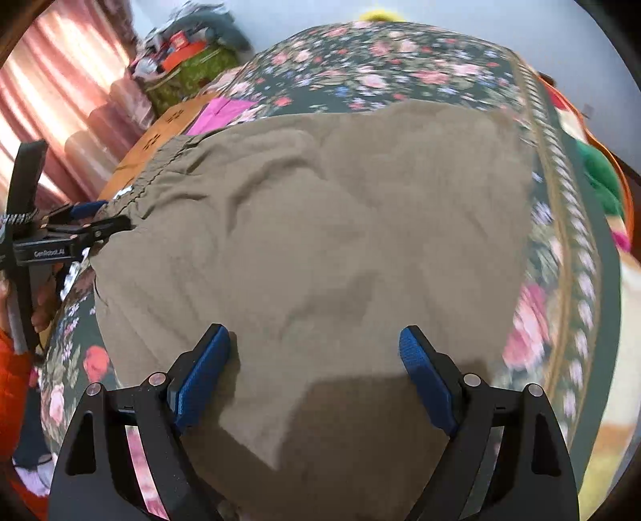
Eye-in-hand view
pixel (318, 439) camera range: 9.1 cm
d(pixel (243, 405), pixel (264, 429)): 1.5 cm
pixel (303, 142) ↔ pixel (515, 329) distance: 21.5 cm
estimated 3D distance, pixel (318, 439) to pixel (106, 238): 22.4 cm
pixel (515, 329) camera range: 10.1 cm
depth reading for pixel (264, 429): 9.5 cm
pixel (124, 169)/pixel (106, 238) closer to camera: Pixel (106, 238)
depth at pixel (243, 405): 10.1 cm
